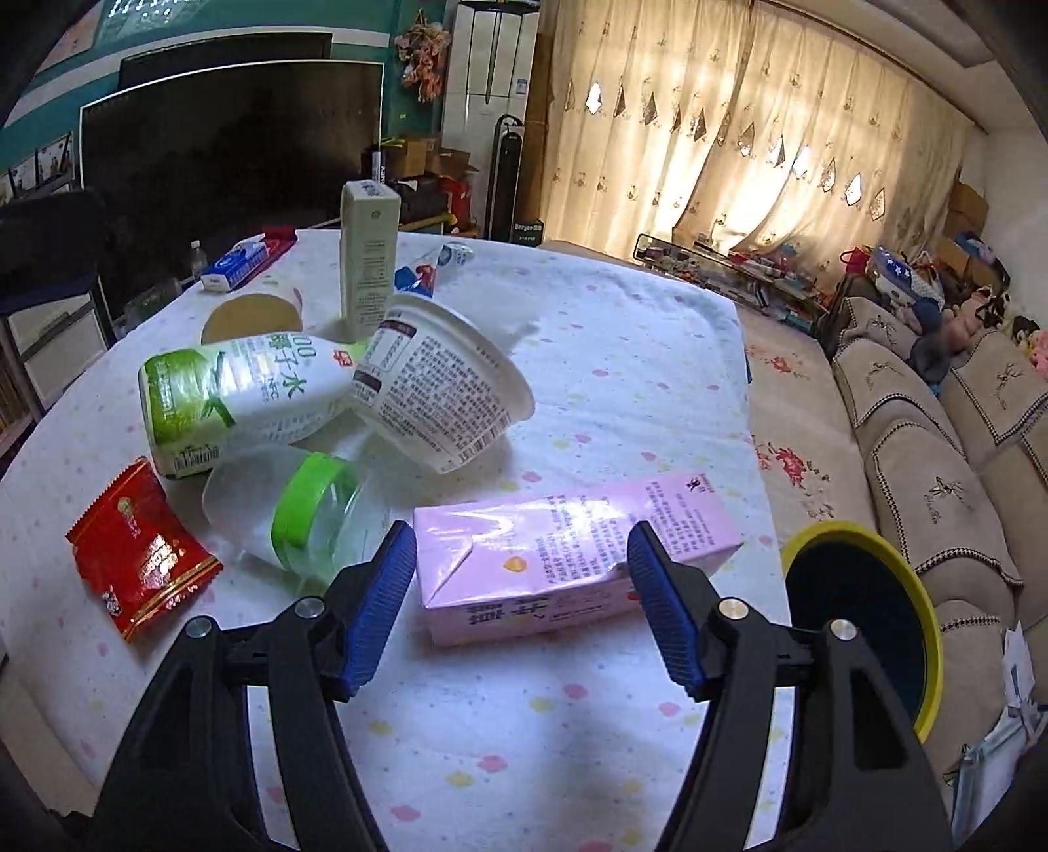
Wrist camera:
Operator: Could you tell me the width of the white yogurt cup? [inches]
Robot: 2.9 inches.
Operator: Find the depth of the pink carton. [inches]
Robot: 4.9 inches.
